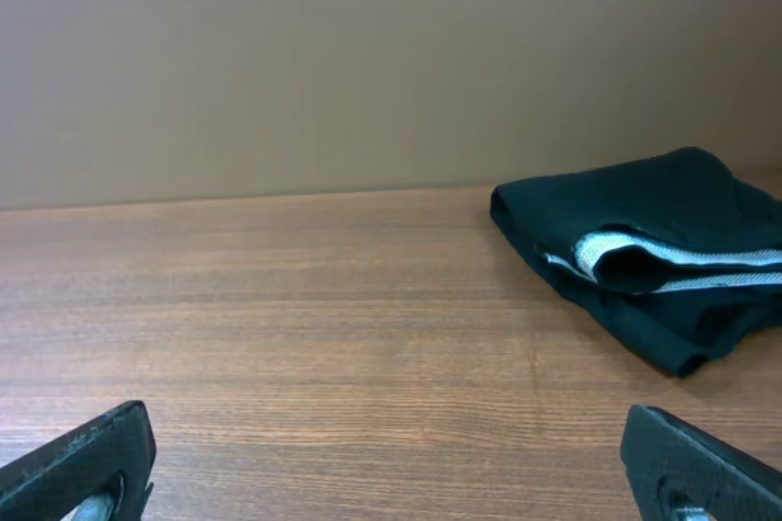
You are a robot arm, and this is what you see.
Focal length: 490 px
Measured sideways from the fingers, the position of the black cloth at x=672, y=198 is 24.3 cm to the right.
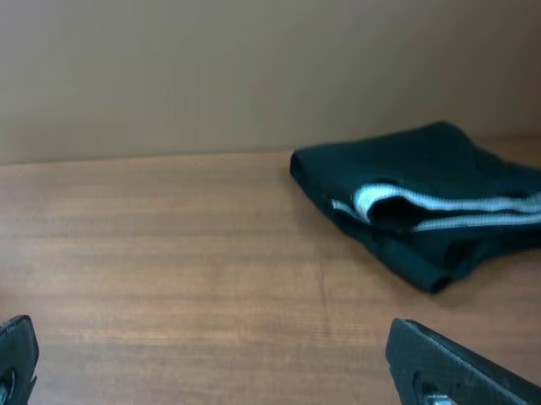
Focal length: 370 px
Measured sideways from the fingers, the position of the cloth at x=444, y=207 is 21.4 cm to the right.
